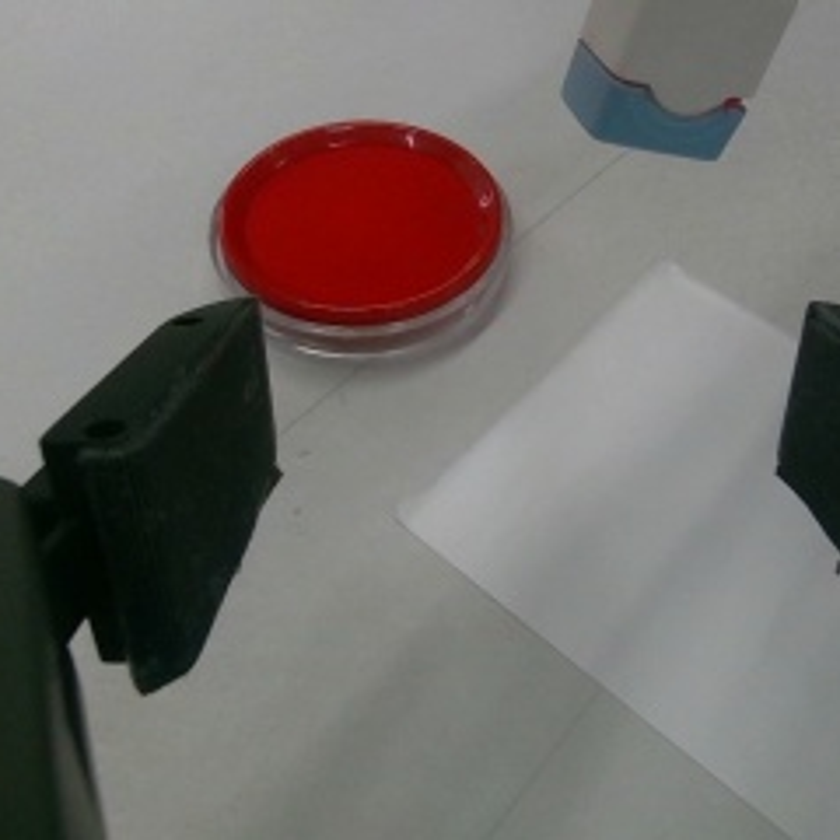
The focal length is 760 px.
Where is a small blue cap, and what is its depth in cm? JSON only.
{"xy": [621, 113], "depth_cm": 11.3}
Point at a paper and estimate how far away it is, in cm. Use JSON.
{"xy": [617, 516], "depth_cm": 17.3}
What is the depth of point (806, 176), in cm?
24.4
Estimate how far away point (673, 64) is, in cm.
10.9
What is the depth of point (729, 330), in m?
0.205
